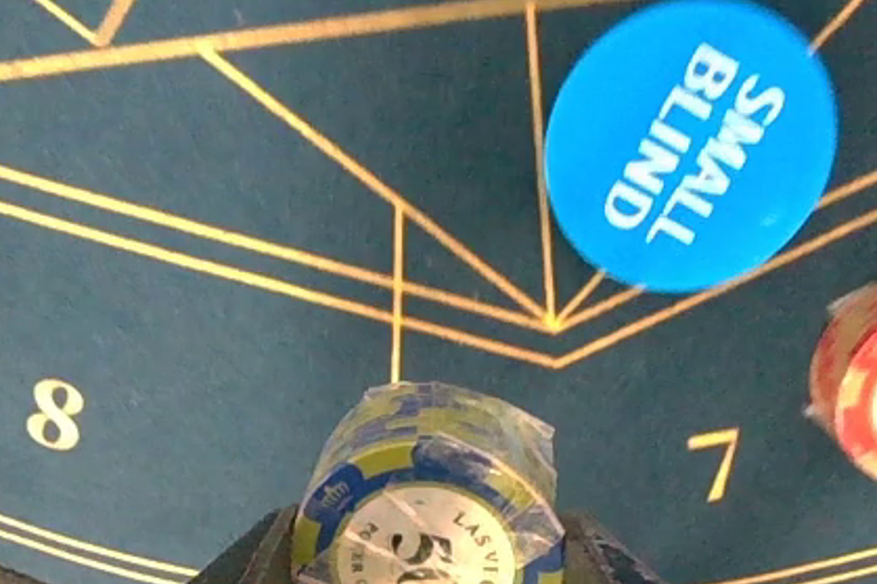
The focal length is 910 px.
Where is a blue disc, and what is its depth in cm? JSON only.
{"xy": [693, 122], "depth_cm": 15.6}
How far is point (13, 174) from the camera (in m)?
0.175
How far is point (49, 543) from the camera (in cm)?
21.5
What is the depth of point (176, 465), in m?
0.203
